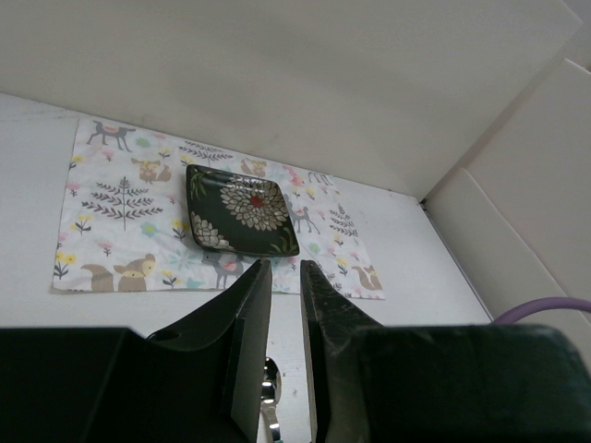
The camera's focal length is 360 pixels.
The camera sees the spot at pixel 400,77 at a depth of 757 mm.
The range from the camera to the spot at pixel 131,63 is 602 mm.
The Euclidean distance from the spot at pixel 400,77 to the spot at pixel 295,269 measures 464 mm.
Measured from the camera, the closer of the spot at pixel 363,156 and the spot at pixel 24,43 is the spot at pixel 24,43.
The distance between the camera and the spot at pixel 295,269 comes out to 635 mm.
